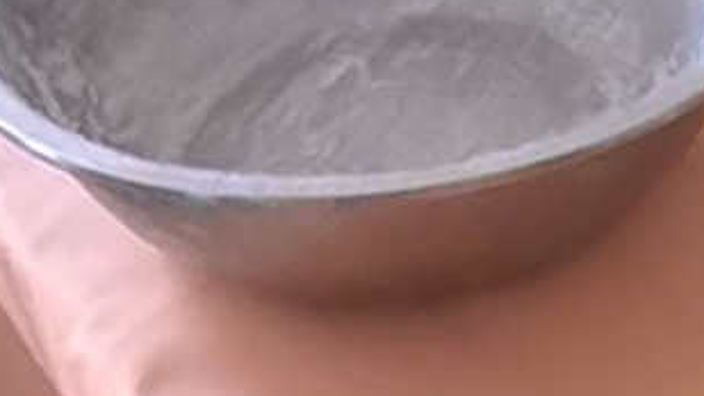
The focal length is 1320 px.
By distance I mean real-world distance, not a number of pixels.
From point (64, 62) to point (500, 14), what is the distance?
223mm

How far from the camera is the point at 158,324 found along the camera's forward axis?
1.698 feet

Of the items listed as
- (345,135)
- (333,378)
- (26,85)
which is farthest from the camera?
(345,135)

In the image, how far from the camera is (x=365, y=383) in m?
0.495

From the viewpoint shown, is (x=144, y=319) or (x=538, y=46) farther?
(x=538, y=46)

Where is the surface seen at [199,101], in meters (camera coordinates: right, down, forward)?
(-0.074, -0.047, 0.647)

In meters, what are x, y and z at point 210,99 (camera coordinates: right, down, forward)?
(-0.069, -0.049, 0.648)

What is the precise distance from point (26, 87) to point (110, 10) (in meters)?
0.098

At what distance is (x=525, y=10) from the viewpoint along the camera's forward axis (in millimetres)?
674

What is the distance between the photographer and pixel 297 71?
0.658 m

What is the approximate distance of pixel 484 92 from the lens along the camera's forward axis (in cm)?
62.9

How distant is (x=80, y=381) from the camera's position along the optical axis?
0.535m

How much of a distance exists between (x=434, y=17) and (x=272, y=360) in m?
0.251

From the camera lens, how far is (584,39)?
654mm

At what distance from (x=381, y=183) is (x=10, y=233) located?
0.792 ft

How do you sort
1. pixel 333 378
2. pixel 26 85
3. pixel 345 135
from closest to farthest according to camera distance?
pixel 333 378
pixel 26 85
pixel 345 135

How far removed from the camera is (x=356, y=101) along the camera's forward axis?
0.635 meters

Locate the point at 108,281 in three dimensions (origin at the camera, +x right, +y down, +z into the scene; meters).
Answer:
(-0.098, 0.033, 0.540)

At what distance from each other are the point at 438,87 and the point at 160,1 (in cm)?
14.6

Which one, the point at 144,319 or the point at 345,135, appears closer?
the point at 144,319

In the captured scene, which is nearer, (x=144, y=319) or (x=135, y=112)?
(x=144, y=319)

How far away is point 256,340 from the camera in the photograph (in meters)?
0.508

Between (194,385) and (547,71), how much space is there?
0.816 ft
